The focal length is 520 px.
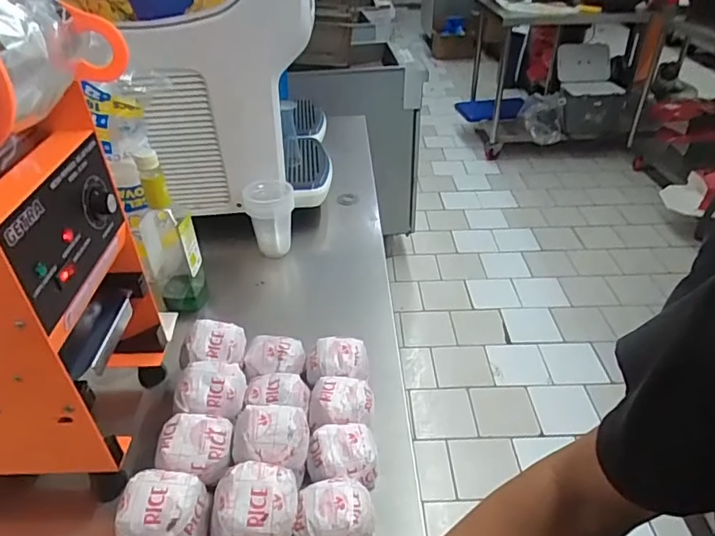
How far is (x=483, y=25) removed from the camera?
71.18 inches

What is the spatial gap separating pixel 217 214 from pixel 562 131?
49.76 inches

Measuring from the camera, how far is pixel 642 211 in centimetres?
163.9

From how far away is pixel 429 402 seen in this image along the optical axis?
159.2 cm

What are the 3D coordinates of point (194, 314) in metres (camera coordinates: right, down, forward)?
(-0.272, 0.078, 0.867)

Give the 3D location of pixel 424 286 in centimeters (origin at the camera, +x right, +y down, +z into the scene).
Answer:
(24.2, 6.8, 188.4)

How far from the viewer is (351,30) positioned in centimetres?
139.0

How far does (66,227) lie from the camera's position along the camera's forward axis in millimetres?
478

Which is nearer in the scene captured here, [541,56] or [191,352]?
[191,352]

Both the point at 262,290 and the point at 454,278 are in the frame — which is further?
the point at 454,278

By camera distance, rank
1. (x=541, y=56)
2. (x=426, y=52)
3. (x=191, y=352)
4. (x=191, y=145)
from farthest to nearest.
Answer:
(x=426, y=52) → (x=541, y=56) → (x=191, y=145) → (x=191, y=352)

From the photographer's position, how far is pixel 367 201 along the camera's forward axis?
1.084 metres

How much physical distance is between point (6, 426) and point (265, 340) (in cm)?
30.5

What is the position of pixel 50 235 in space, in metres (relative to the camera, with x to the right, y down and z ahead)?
(-0.268, -0.029, 0.453)

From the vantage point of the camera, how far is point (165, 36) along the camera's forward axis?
2.410 feet

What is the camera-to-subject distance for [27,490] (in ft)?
2.092

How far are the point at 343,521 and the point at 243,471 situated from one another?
113 mm

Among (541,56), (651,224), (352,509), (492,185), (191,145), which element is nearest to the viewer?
(352,509)

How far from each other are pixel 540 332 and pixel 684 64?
912 mm

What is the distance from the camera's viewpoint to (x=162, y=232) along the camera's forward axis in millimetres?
850

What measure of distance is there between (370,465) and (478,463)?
0.948 metres

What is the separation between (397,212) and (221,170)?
3.266 feet

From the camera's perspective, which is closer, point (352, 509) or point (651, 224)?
point (352, 509)
